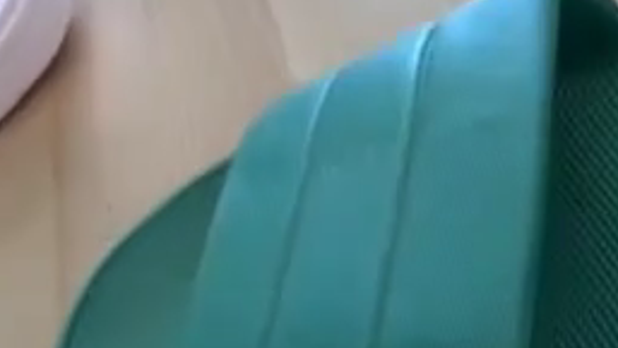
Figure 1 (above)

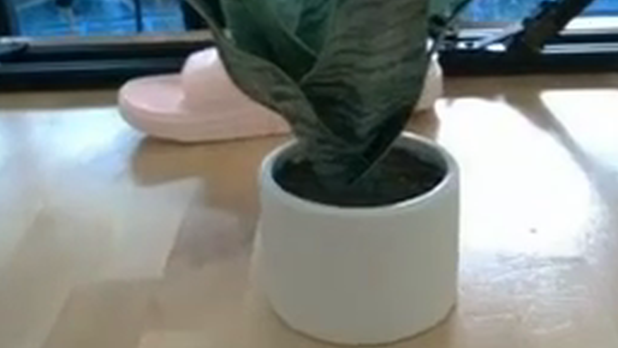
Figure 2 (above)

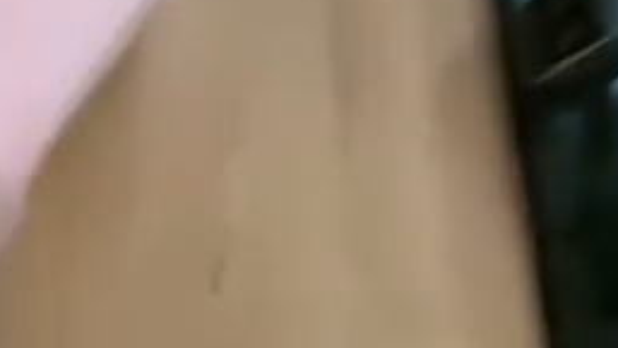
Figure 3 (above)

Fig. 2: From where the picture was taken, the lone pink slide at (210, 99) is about 0.588 m away.
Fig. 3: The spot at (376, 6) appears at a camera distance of 0.357 m.
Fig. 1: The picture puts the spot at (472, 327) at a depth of 0.107 m.
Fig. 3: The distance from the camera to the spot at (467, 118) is 0.365 m.
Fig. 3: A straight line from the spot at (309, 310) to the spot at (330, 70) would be 0.105 m long.
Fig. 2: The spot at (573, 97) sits 0.661 m from the camera.
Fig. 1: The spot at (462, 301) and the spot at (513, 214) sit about 0.015 m from each other.
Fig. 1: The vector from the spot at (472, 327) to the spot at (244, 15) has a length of 0.184 m.
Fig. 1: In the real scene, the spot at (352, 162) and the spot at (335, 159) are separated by 0.004 m, point to point.
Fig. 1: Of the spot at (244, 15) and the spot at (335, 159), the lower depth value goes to the spot at (335, 159).
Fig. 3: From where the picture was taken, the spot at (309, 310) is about 0.267 m away.
